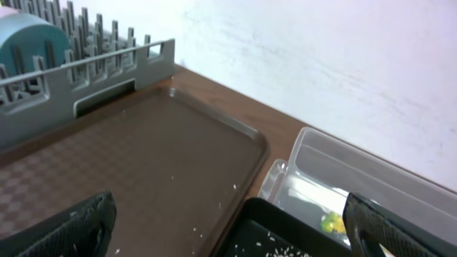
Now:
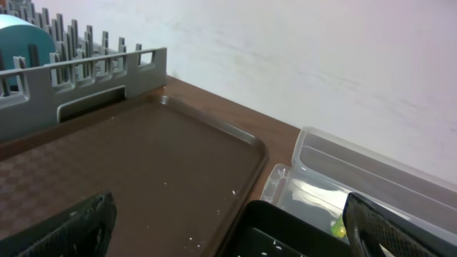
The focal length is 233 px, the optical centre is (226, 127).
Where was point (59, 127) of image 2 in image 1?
[76, 122]
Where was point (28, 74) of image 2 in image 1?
[47, 75]
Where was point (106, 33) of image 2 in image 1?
[115, 23]
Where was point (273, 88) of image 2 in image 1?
[278, 81]
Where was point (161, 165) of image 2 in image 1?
[169, 160]
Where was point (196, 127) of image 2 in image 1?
[202, 120]
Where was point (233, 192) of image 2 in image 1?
[234, 186]
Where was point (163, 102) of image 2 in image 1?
[172, 94]
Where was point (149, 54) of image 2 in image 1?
[158, 46]
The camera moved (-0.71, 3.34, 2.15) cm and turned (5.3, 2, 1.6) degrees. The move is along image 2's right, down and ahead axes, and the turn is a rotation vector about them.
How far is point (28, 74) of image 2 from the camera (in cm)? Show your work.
Match in image 1: (47, 75)
Lens distortion: small
Corrected for the turn = (47, 75) rotated by (-5.3, -2, -1.6) degrees = (36, 101)
Disparity in y = 101 - 74 = 27 px
Pixels from centre = 101 - 127 = -26 px
Depth = (focal length * move down - pixels from centre * move ahead) / disparity = (233 * 3.34 - (-26) * 2.15) / 27 = (778.22 - (-55.9)) / 27 = 834.12 / 27 = 30.9 cm
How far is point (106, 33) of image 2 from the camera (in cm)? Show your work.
Match in image 1: (115, 23)
Lens distortion: small
Corrected for the turn = (115, 23) rotated by (-5.3, -2, -1.6) degrees = (106, 49)
Disparity in y = 49 - 33 = 16 px
Pixels from centre = 49 - 127 = -78 px
Depth = (focal length * move down - pixels from centre * move ahead) / disparity = (233 * 3.34 - (-78) * 2.15) / 16 = (778.22 - (-167.7)) / 16 = 945.92 / 16 = 59.1 cm
